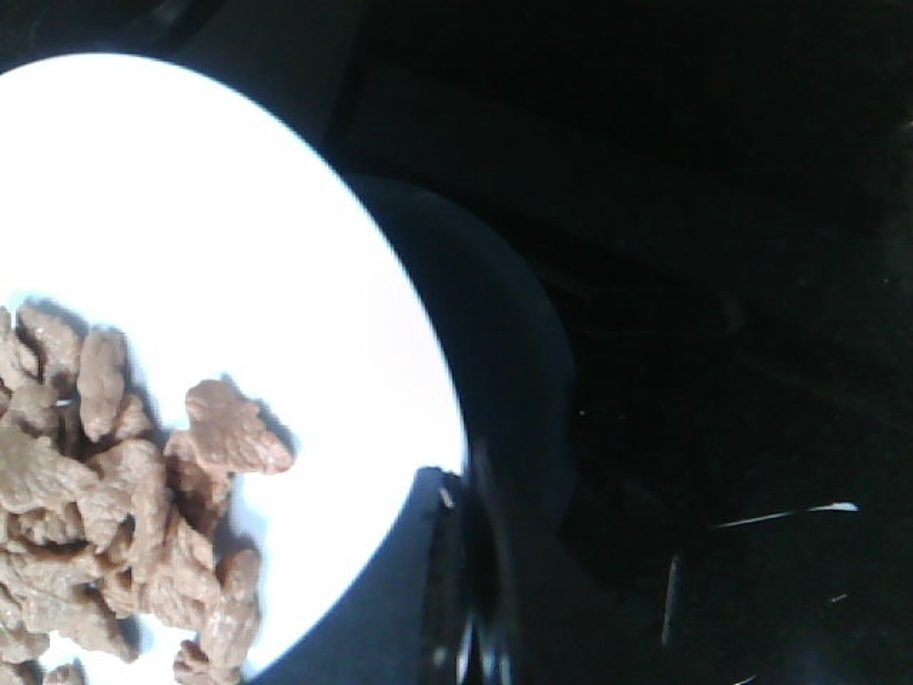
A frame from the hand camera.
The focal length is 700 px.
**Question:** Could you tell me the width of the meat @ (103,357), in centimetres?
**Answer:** 1.1 centimetres.

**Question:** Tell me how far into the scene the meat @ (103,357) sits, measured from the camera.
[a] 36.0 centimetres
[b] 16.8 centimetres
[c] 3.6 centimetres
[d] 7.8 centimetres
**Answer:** [b] 16.8 centimetres

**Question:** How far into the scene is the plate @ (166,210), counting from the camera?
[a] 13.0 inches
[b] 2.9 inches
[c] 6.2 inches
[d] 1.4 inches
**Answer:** [c] 6.2 inches

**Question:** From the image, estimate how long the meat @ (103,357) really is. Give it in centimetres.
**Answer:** 2.6 centimetres.

